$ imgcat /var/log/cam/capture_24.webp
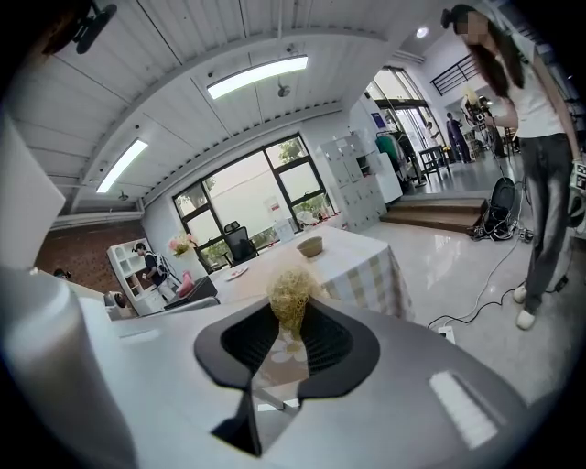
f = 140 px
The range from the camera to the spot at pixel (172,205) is 2.75 m.
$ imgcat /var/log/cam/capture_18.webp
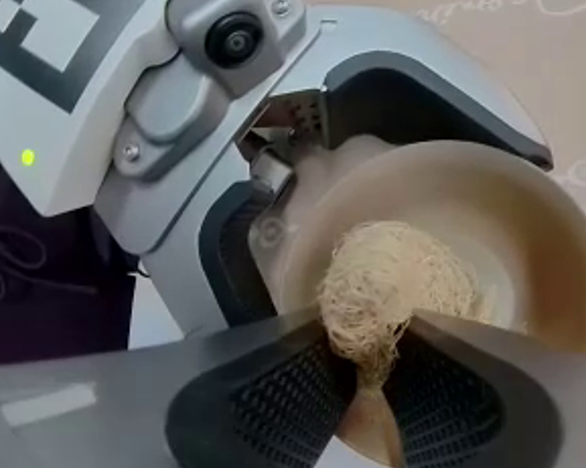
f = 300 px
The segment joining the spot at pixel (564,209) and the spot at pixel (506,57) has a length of 0.13 m.
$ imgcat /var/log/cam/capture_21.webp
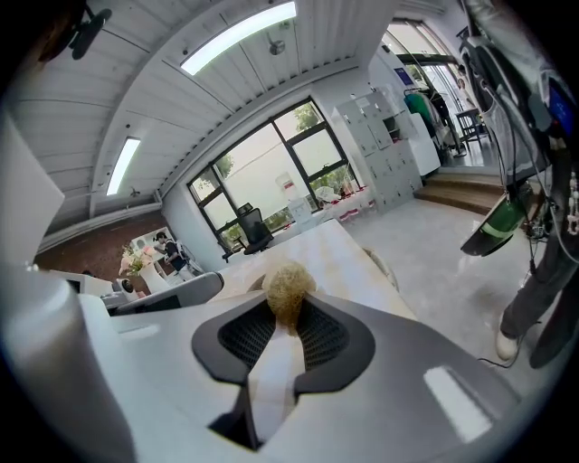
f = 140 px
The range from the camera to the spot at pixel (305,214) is 2.25 m.
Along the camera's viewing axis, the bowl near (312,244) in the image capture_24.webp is 0.57 m out.
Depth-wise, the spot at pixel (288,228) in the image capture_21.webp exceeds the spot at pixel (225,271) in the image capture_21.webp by 1.79 m.
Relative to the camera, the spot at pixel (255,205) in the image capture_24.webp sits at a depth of 3.08 m.
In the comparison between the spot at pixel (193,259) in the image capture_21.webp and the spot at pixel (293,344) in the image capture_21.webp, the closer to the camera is the spot at pixel (293,344) in the image capture_21.webp.
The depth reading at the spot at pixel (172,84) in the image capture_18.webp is 0.11 m.
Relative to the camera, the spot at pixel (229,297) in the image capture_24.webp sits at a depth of 0.48 m.
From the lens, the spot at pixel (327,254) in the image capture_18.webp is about 0.13 m away.
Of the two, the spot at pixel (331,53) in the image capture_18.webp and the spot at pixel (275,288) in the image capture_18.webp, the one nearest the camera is the spot at pixel (331,53) in the image capture_18.webp.
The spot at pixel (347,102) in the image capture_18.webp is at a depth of 0.13 m.
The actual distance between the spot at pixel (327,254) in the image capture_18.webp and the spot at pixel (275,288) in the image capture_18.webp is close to 0.06 m.
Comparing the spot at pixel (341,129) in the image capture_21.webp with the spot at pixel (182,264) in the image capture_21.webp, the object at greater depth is the spot at pixel (182,264) in the image capture_21.webp.
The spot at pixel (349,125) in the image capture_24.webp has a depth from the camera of 2.69 m.
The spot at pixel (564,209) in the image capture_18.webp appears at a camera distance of 0.08 m.
